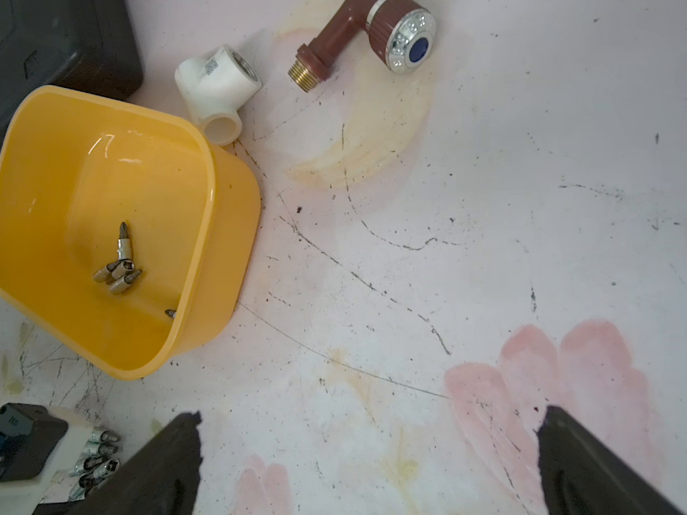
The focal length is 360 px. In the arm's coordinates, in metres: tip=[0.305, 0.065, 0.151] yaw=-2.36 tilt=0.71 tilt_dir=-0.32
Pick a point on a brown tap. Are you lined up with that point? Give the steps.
Brown tap: pixel (396, 23)
Where the gripper would land if lowered vertically: (448, 348)
Gap right in the picture ≈ -0.018 m
Gap up in the picture ≈ 0.179 m
Picture right, in the arm's axes = (cos(yaw), sin(yaw)) = (cos(-2.36), sin(-2.36)) = (-0.710, -0.704)
Picture up, in the arm's axes = (-sin(yaw), cos(yaw)) = (0.704, -0.710)
Move = gap right · picture right + gap up · picture up = -0.018 · (-0.710, -0.704) + 0.179 · (0.704, -0.710) = (0.139, -0.114) m
Goal = tip + move = (0.305, 0.065) + (0.139, -0.114) = (0.444, -0.049) m
Distance to move = √(0.139² + (-0.114)²) = 0.180 m
Lined up (within 0.02 m)? 0.180 ≥ 0.02, so no
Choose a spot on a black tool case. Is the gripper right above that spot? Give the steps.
Black tool case: pixel (46, 30)
Where the gripper would land if lowered vertically: (448, 348)
Gap right in the picture ≈ -0.318 m
Gap up in the picture ≈ 0.231 m
Picture right, in the arm's axes = (cos(yaw), sin(yaw)) = (cos(-2.36), sin(-2.36)) = (-0.710, -0.704)
Picture up, in the arm's axes = (-sin(yaw), cos(yaw)) = (0.704, -0.710)
Move = gap right · picture right + gap up · picture up = -0.318 · (-0.710, -0.704) + 0.231 · (0.704, -0.710) = (0.388, 0.060) m
Goal = tip + move = (0.305, 0.065) + (0.388, 0.060) = (0.693, 0.125) m
Distance to move = √(0.388² + 0.060²) = 0.393 m
Lined up (within 0.02 m)? 0.393 ≥ 0.02, so no
